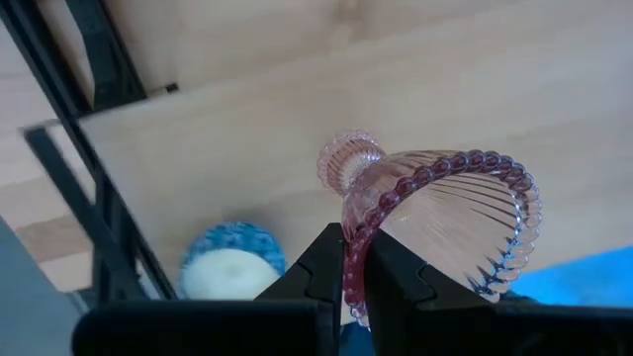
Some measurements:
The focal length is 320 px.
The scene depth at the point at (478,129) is 20 cm.
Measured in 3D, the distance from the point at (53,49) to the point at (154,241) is 21 cm.
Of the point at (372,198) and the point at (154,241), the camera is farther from the point at (154,241).
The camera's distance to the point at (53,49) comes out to 28 cm.
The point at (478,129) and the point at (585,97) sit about 7 cm from each other.
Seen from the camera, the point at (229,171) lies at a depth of 19 cm.
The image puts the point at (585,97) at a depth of 20 cm.
